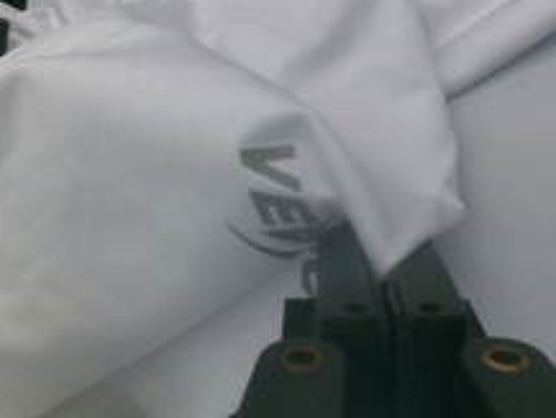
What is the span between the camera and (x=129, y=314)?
0.13 m

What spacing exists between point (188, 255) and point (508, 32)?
14.4 centimetres

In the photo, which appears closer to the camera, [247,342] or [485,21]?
[247,342]

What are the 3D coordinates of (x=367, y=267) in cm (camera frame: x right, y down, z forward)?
(1.5, 1.0, 9.2)

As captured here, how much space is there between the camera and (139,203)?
0.13 meters

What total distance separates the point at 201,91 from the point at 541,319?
0.10 m

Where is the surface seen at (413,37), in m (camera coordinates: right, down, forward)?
(0.043, -0.054, 0.174)

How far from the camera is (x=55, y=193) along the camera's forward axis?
13.3cm

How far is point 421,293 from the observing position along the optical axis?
0.266 feet

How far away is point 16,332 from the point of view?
0.14m

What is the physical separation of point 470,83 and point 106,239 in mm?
139

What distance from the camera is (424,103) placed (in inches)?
6.06

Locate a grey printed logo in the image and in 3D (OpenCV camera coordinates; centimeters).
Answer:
[283,201], at (0.1, -0.2, 11.7)

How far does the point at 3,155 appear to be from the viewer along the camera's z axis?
136 mm

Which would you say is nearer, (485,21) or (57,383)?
(57,383)

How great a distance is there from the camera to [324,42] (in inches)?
6.81

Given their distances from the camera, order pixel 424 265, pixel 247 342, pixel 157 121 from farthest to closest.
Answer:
pixel 247 342 → pixel 157 121 → pixel 424 265

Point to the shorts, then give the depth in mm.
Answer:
(111, 221), 131 mm

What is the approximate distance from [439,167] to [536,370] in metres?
0.07
